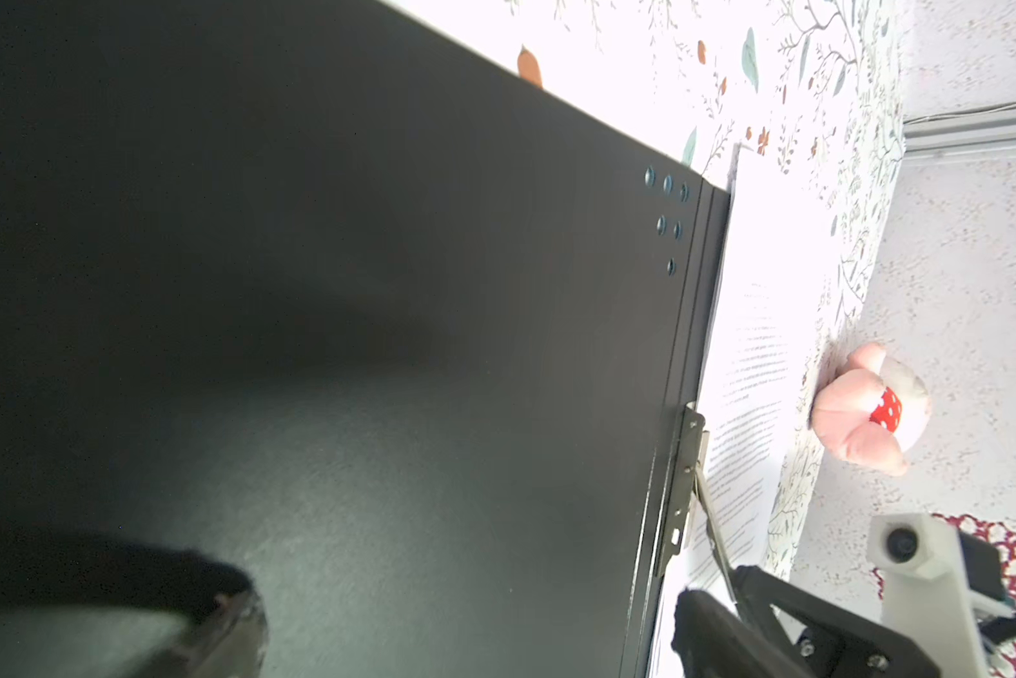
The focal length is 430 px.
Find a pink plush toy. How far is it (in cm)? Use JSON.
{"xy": [874, 408], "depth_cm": 43.2}
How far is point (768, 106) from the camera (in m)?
0.226
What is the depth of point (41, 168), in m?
0.061
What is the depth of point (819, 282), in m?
0.352
